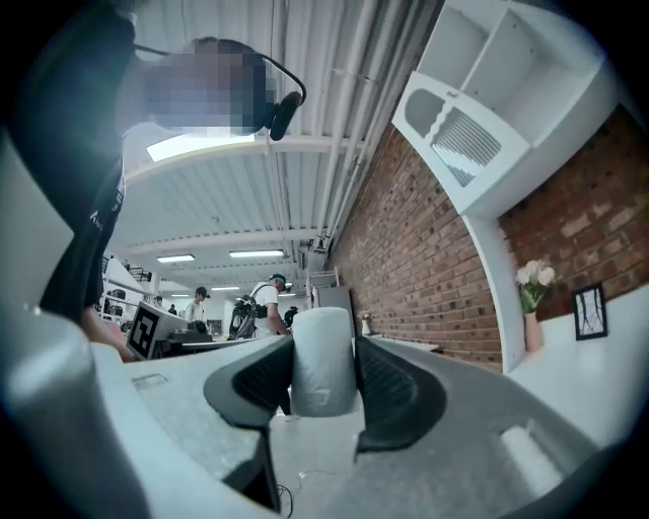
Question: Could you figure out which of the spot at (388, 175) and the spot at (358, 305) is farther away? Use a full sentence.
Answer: Between the spot at (358, 305) and the spot at (388, 175), the one that lies farther from the camera is the spot at (358, 305).

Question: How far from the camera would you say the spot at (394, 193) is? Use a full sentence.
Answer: From where the picture was taken, the spot at (394, 193) is about 123 centimetres away.

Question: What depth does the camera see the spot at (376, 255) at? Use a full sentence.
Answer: From the lens, the spot at (376, 255) is about 166 centimetres away.

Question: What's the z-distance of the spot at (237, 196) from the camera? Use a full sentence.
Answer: Measured from the camera, the spot at (237, 196) is 219 centimetres away.

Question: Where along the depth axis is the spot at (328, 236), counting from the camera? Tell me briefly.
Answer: The spot at (328, 236) is at a depth of 296 centimetres.

